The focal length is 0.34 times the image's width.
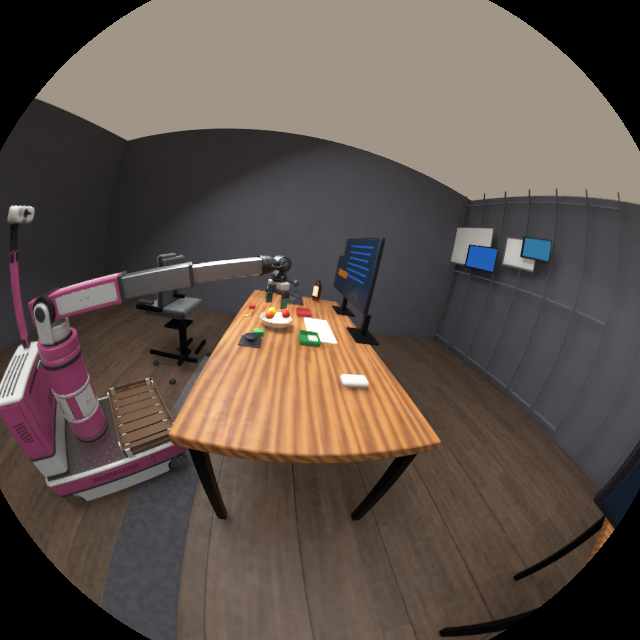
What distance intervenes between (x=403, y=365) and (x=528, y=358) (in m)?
1.87

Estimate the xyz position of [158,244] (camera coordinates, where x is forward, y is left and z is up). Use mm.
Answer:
(2708, 2616, 1223)

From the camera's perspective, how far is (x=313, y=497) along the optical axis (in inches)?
35.91

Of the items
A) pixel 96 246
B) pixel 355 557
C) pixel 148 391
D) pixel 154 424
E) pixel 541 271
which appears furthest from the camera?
pixel 96 246

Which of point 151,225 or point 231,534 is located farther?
point 151,225

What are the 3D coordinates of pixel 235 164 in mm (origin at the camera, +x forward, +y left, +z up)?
(2510, 1263, 2324)

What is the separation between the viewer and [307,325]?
4.230 feet

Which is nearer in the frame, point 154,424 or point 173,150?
point 154,424

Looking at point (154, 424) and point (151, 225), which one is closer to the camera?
point (154, 424)

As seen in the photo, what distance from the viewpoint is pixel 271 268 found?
881 mm

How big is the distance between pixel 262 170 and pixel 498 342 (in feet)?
13.92

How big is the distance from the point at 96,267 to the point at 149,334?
2204mm

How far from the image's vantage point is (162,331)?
7.249 ft

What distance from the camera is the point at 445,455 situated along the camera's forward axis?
1272mm

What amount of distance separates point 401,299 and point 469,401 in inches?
82.26

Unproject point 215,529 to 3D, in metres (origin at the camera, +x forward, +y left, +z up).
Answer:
(0.593, 0.488, -0.978)

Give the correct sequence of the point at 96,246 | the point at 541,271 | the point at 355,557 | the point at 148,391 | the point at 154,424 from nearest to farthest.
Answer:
the point at 355,557 < the point at 154,424 < the point at 148,391 < the point at 541,271 < the point at 96,246

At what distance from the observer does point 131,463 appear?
57.5cm

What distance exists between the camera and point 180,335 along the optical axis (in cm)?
163.4

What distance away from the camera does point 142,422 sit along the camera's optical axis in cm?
78.3

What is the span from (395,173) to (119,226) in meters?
4.84

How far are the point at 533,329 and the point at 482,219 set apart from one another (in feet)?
6.77

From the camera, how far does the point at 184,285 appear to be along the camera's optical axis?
0.69 meters
